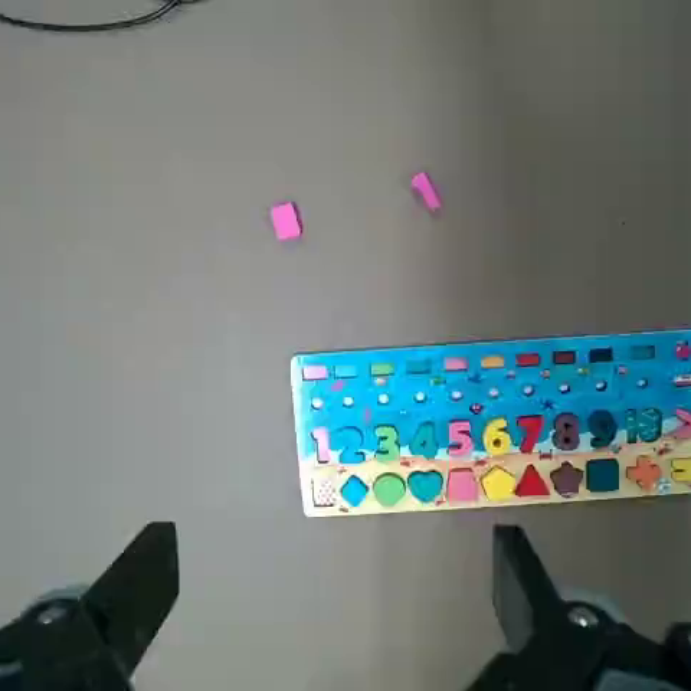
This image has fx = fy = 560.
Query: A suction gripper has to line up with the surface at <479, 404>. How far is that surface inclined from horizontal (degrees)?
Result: 1
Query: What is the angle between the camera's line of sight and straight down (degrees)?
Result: 8
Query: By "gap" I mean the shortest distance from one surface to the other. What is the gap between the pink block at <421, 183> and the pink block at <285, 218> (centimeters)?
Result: 11.5
